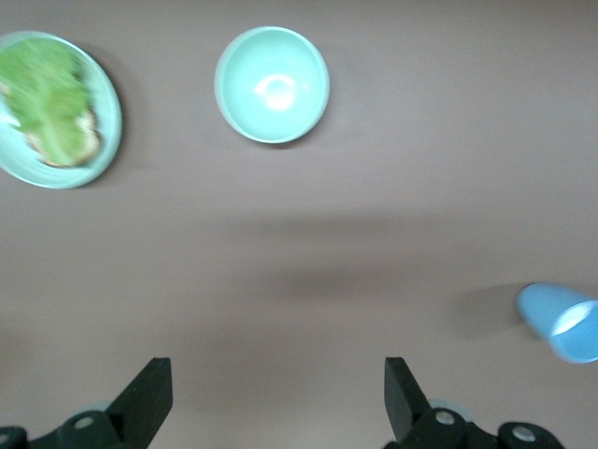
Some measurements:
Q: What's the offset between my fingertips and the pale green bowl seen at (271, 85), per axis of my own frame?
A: left 3.1 centimeters, up 22.3 centimeters, forward 33.5 centimeters
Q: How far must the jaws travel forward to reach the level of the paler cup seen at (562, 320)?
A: 26.6 centimeters
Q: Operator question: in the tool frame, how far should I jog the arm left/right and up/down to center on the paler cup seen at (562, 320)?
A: right 32.5 centimeters, down 7.3 centimeters
